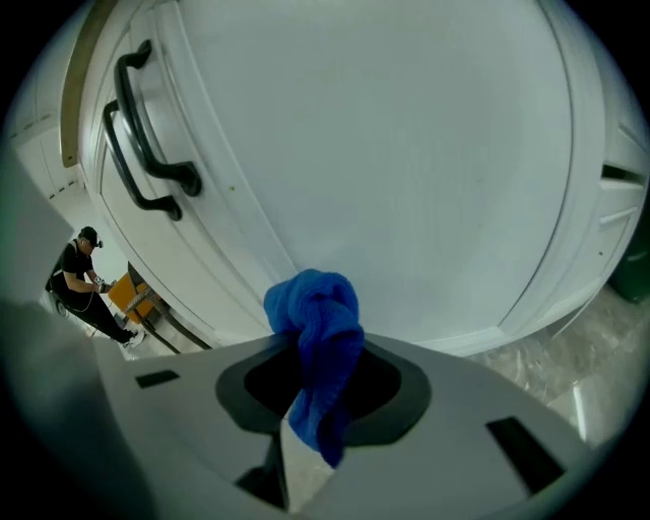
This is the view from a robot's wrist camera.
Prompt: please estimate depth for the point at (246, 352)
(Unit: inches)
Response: 2.6 in.

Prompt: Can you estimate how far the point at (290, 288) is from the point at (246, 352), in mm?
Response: 43 mm.

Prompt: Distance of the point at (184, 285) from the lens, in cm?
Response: 15.5 cm.

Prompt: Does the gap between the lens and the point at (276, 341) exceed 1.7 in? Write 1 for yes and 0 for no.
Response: 1

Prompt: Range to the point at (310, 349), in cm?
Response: 7.8 cm.

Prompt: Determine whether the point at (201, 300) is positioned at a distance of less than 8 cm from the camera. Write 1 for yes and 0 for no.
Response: 0

